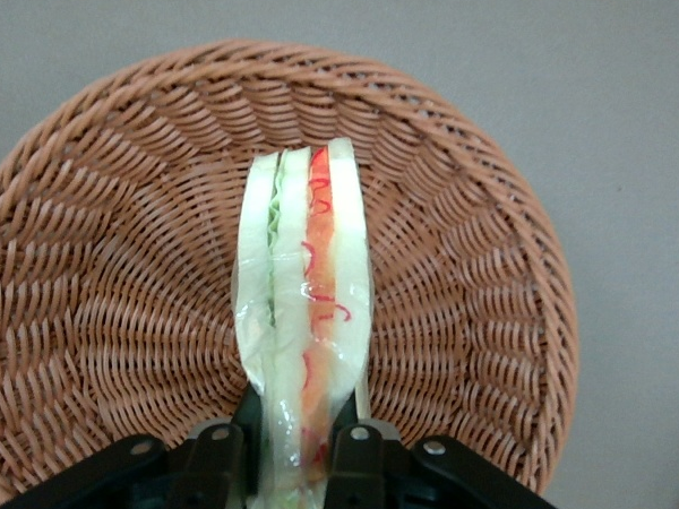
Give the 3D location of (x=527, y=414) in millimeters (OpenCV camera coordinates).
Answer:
(91, 77, 211)

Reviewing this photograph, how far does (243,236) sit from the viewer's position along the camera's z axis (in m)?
0.159

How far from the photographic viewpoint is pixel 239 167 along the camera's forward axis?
9.13 inches

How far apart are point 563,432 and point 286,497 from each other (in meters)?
0.143

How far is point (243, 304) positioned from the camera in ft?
0.489

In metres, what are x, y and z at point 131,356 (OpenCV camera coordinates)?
(-0.115, 0.057, 0.240)

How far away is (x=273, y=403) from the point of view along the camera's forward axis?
13.5cm

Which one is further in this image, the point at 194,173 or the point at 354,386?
the point at 194,173

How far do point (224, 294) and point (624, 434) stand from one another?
257 mm

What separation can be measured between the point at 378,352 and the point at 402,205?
81 millimetres

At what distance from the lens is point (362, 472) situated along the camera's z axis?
0.096 metres

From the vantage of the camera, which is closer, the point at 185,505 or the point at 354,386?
the point at 185,505

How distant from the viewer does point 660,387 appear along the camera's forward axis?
268 millimetres

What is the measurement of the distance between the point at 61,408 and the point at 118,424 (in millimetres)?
30

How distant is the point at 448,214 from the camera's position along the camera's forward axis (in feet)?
0.732

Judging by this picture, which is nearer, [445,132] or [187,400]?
[445,132]

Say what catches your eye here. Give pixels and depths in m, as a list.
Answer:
- sandwich [304,324]: 0.143 m

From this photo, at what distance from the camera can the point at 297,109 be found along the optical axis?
205 mm
